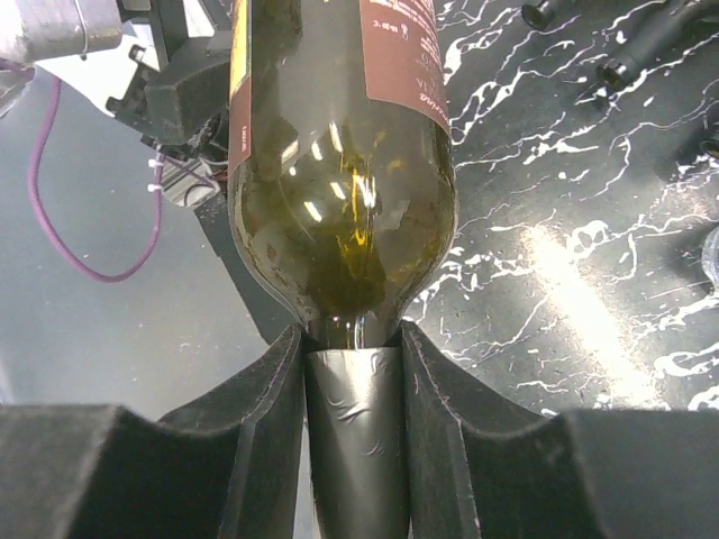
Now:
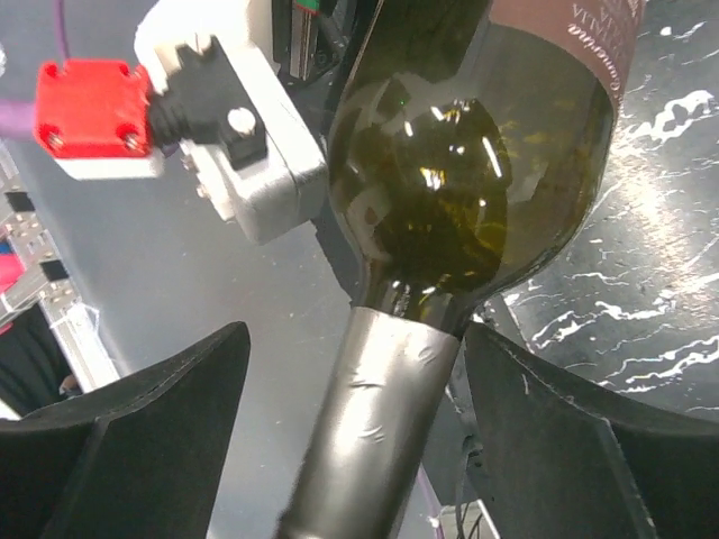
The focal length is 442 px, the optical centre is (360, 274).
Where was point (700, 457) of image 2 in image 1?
on the gripper
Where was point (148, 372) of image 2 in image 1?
on the gripper
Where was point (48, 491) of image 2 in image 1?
on the gripper
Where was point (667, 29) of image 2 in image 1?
[563, 174]
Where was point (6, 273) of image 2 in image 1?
out of view
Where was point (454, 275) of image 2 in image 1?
moved
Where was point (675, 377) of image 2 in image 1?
hidden
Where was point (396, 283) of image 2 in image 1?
moved
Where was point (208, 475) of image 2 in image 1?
on the gripper
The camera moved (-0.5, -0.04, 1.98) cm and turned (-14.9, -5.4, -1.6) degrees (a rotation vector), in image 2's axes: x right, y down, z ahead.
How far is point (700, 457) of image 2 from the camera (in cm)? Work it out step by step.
Match in image 1: it moves with the camera, so can't triangulate
Estimated depth ≈ 4.8 cm
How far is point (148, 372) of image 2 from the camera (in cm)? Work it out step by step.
Match in image 1: it moves with the camera, so can't triangulate
Estimated depth ≈ 9.8 cm
